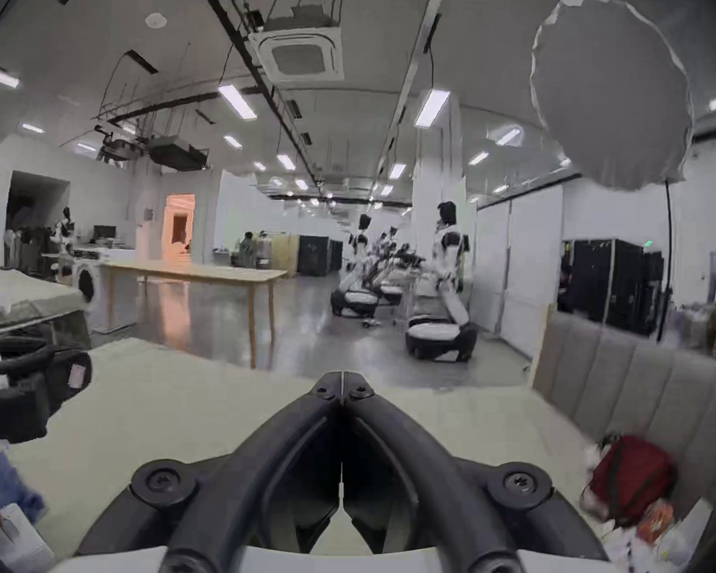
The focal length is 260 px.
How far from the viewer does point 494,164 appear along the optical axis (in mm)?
7366

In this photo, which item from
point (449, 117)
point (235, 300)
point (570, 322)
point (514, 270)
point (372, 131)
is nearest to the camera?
point (570, 322)

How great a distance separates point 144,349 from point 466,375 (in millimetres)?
2339

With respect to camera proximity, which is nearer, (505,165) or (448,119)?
(448,119)

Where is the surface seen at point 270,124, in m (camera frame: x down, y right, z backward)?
(-4.892, -2.621, -6.562)

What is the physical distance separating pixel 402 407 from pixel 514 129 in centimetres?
832.3

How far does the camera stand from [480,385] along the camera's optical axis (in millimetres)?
1917

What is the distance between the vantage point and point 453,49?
3396 mm

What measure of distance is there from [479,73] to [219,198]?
7199 millimetres

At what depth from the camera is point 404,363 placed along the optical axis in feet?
7.763

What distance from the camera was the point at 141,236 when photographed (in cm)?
569.2

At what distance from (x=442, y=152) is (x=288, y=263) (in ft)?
17.544

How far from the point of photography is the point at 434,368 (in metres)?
2.254

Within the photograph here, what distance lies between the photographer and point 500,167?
741.8 cm

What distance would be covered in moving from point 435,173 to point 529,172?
4.721 m

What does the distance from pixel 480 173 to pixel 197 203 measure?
29.727 ft

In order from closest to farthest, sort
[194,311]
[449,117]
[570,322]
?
[570,322] → [194,311] → [449,117]

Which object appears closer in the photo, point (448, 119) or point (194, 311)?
point (194, 311)

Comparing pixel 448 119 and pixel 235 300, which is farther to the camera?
pixel 448 119

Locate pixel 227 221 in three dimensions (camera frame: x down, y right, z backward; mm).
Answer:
(-1824, -3735, -6645)

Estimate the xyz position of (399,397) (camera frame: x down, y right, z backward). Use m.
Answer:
(0.423, 0.161, -0.930)

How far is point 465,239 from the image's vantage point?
2336 millimetres

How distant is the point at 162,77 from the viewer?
3350mm
